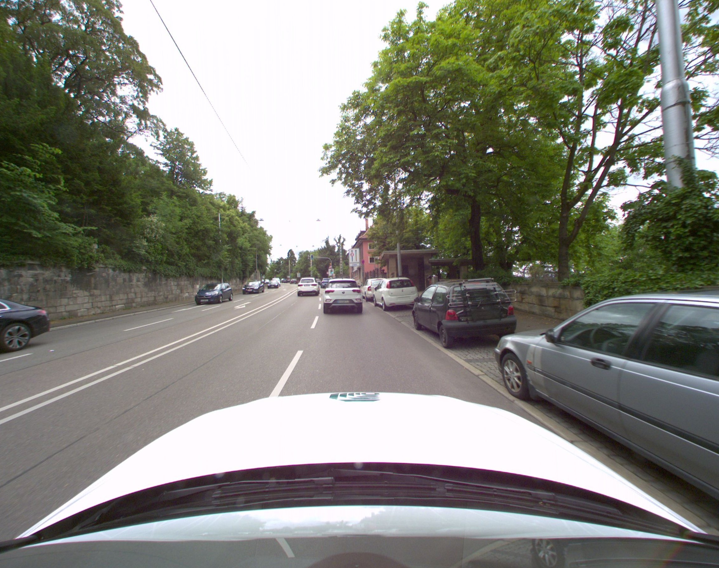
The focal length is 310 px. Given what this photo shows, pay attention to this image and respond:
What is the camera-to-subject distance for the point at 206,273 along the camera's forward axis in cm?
2861

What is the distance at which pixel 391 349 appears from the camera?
680 centimetres

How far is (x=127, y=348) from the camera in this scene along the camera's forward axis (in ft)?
23.5

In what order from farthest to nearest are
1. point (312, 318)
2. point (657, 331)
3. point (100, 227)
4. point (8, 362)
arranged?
point (100, 227) > point (312, 318) > point (8, 362) > point (657, 331)

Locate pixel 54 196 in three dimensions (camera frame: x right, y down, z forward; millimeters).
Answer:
(-11190, -3174, 10765)

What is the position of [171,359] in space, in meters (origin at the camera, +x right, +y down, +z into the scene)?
(-3.82, 1.50, 6.10)

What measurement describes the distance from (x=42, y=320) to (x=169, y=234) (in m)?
14.5

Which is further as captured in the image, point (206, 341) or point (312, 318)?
point (312, 318)

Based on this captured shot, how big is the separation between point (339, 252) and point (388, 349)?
233 ft

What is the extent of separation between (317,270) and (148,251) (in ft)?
197

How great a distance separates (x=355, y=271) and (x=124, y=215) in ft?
121

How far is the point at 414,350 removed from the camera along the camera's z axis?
6752 mm

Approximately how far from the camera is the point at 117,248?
1794 cm

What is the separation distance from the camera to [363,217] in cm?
1299

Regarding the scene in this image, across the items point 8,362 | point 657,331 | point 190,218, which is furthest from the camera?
point 190,218

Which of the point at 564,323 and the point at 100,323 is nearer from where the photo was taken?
the point at 564,323

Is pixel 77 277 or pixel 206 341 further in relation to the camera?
pixel 77 277

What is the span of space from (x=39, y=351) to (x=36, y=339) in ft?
2.54

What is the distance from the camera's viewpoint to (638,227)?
6123 mm

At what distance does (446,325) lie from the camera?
6.63 m

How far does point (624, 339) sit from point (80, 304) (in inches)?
737

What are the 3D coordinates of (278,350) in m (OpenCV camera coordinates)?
(-1.83, 1.46, 6.83)

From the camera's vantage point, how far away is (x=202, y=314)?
14.5 metres
